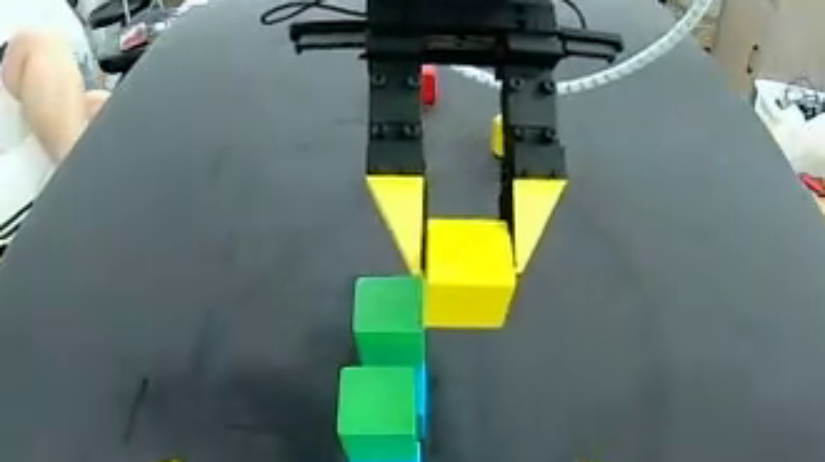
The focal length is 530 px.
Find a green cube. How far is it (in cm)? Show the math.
Pixel: (378, 408)
Endpoints: (338, 415), (416, 415)
Size in the image = 416 - 338 = 78 px
Real size ≈ 3.0 cm
Depth = focal length × real size / size in the image = 530 × 3.0 / 78 = 20.4 cm
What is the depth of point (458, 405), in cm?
26.0
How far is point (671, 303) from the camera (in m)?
0.286
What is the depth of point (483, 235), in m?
0.188
